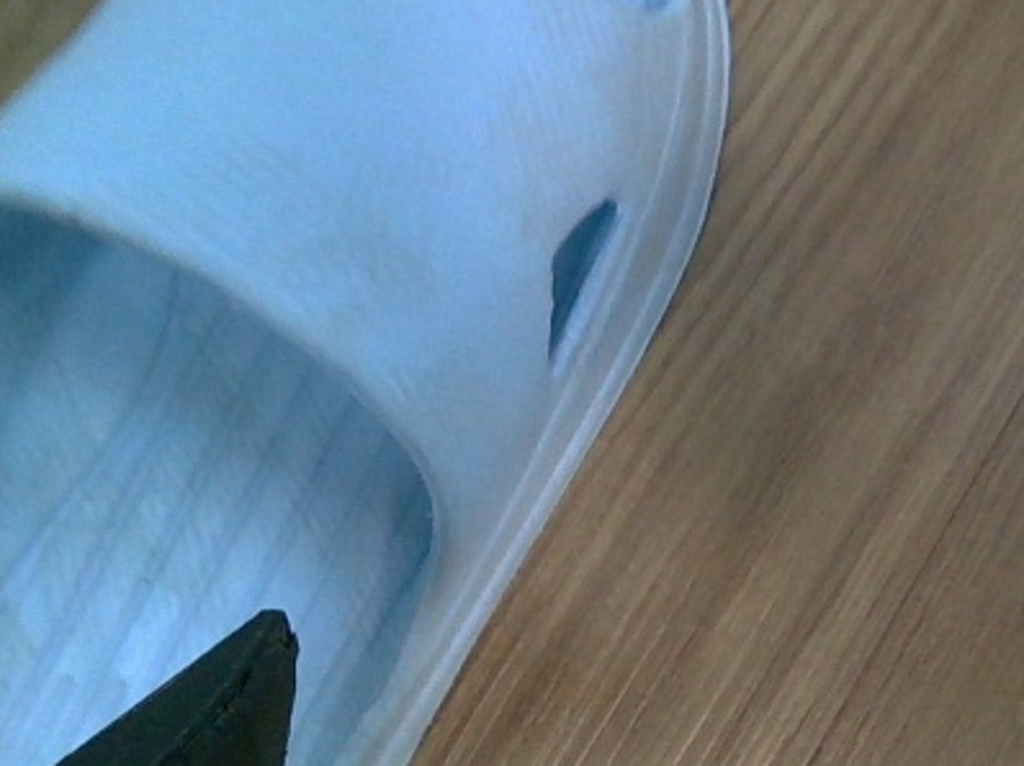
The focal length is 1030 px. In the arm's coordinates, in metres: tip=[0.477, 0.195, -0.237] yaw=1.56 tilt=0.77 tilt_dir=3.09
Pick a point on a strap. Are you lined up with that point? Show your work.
Strap: at (302, 124)
Going straight down, the gripper lands at: (657, 657)
Offset right in the image ≈ -0.051 m
Offset up in the image ≈ 0.062 m
Image right, in the arm's axes = (cos(yaw), sin(yaw)) = (cos(1.56), sin(1.56)) = (0.011, 1.000)
Image up, in the arm's axes = (-sin(yaw), cos(yaw)) = (-1.000, 0.011)
Move = offset right × image right + offset up × image up = -0.051 × (0.011, 1.000) + 0.062 × (-1.000, 0.011) = (-0.063, -0.050) m
Target = tip + move = (0.477, 0.195) + (-0.063, -0.050) = (0.414, 0.145) m
Distance to move = √((-0.063)² + (-0.050)²) = 0.080 m
Lined up (within 0.02 m)? 0.080 ≥ 0.02, so no
